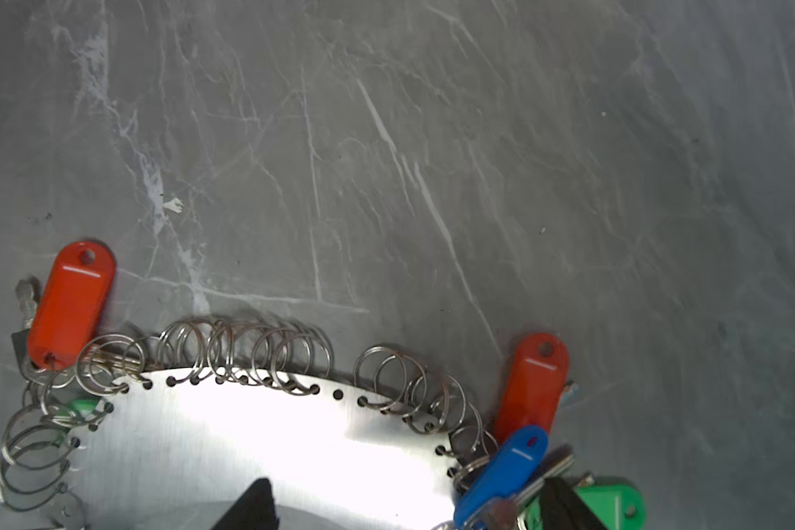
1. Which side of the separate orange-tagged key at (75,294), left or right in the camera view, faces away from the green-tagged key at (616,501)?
left
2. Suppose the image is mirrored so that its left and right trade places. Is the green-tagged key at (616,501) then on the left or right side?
left
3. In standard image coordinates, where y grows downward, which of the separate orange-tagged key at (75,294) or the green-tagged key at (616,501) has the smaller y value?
the separate orange-tagged key
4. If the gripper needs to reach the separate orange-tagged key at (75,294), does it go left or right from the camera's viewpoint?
left
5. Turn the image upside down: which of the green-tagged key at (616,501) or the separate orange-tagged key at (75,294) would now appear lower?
the separate orange-tagged key
